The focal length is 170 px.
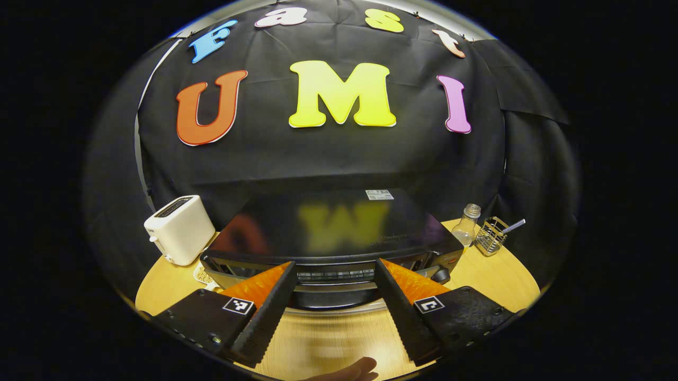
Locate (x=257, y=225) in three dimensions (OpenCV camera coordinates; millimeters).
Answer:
(-104, 48, 205)

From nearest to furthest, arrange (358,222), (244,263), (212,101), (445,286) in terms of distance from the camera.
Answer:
(244,263)
(358,222)
(445,286)
(212,101)

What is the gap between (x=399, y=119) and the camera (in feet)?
1.478

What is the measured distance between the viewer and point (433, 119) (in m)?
0.445

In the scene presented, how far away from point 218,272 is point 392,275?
178 millimetres

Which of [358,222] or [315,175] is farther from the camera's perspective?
[315,175]

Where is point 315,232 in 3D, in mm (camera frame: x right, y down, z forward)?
(-24, 50, 193)

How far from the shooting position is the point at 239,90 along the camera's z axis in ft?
1.186

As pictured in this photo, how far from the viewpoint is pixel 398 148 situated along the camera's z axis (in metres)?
0.480

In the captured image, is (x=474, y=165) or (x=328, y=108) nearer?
(x=328, y=108)

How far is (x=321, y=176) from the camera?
48.2cm

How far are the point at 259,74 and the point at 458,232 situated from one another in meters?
0.706

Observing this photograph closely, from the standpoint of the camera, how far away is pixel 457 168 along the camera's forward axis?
52.5 centimetres

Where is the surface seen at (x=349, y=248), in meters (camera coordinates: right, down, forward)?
(0.014, 0.063, 0.163)

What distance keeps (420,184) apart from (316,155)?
361 millimetres

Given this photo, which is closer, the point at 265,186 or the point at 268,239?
the point at 268,239

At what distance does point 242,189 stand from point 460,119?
2.637ft

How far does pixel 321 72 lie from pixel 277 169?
36.4cm

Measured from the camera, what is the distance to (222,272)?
151mm

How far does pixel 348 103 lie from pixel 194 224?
58.3 centimetres

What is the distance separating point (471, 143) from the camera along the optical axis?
19.21 inches

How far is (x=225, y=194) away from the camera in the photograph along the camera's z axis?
46.0cm

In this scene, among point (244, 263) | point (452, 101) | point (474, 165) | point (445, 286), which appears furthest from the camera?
point (474, 165)
